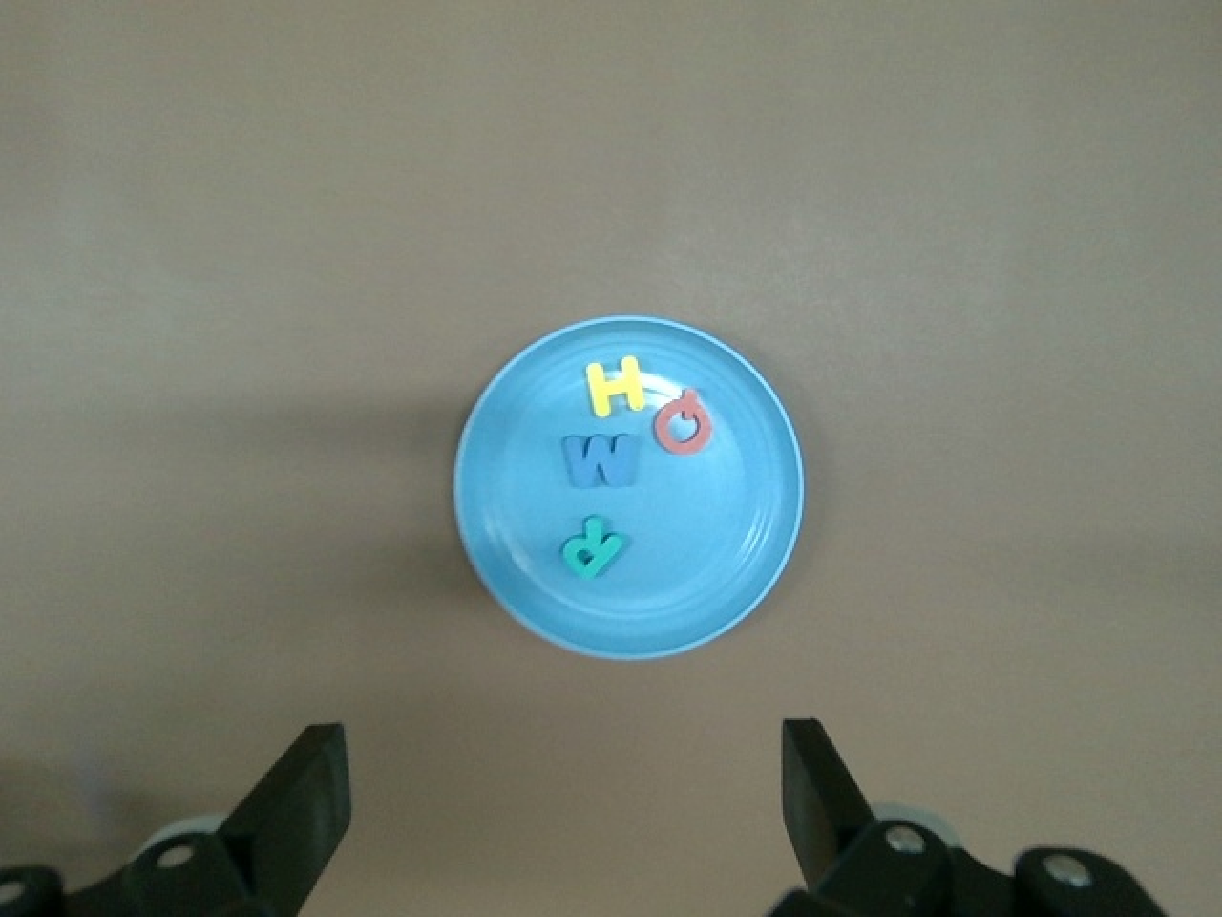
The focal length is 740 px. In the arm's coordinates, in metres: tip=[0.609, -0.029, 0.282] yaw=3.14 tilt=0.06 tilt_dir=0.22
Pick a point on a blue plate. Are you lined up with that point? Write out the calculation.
Blue plate: pixel (631, 463)
Where the gripper would land: (620, 501)
Gap right in the picture: about 0.006 m
Gap up in the picture: about 0.023 m
Picture right, in the arm's axes = (cos(yaw), sin(yaw)) = (cos(3.14), sin(3.14)) = (-1.000, 0.002)
Picture up, in the arm's axes = (-sin(yaw), cos(yaw)) = (-0.002, -1.000)
Move = gap right * picture right + gap up * picture up = 0.006 * (-1.000, 0.002) + 0.023 * (-0.002, -1.000) = (-0.006, -0.023) m
Goal = tip + move = (0.609, -0.029) + (-0.006, -0.023) = (0.603, -0.052) m
Length of the move = sqrt((-0.006)^2 + (-0.023)^2) = 0.024 m
Lined up (within 0.02 m)? 0.024 >= 0.02, so no
